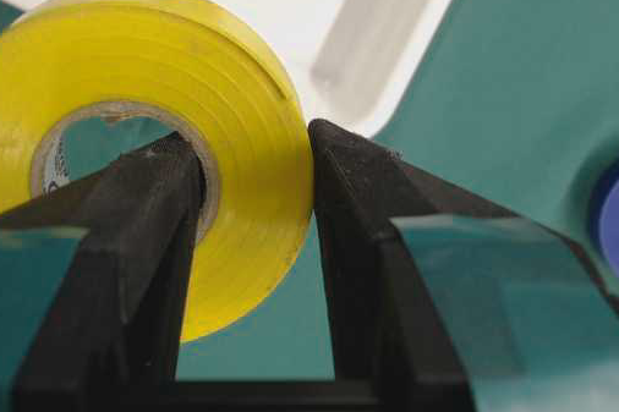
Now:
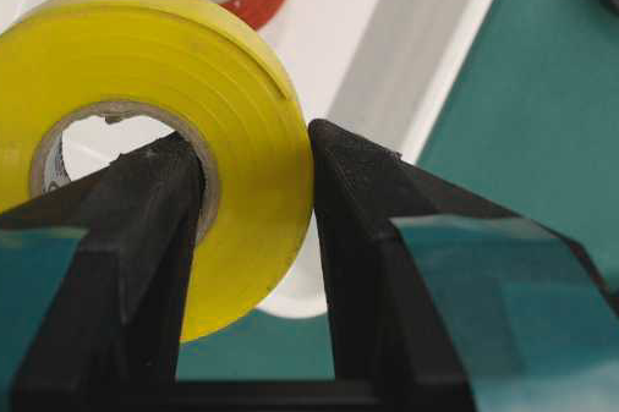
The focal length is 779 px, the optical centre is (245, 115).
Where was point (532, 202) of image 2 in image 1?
[560, 55]
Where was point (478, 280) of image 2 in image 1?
on the gripper
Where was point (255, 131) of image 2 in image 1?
moved
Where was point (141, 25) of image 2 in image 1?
moved
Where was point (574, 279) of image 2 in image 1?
on the gripper
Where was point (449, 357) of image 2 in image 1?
on the gripper
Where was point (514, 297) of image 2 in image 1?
on the gripper
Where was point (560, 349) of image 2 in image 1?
on the gripper
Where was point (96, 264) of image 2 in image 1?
on the gripper
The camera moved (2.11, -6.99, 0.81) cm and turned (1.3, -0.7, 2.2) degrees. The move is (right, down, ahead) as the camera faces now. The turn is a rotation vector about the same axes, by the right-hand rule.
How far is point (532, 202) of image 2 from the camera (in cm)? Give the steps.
Match in image 1: (560, 55)
Lens distortion: small
Corrected for the turn = (560, 55) rotated by (-1.3, 0.7, -2.2) degrees = (568, 60)
Parallax in y = 60 - 202 = -142 px
Pixels from centre = 60 - 115 = -55 px
Depth = (focal length * move down - pixels from centre * move ahead) / parallax = (779 * (-6.99) - (-55) * 0.81) / (-142) = (-5445.21 - (-44.55)) / (-142) = -5400.66 / (-142) = 38.0 cm
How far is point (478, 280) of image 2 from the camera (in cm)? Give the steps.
Match in image 1: it moves with the camera, so can't triangulate
Estimated depth ≈ 8.1 cm
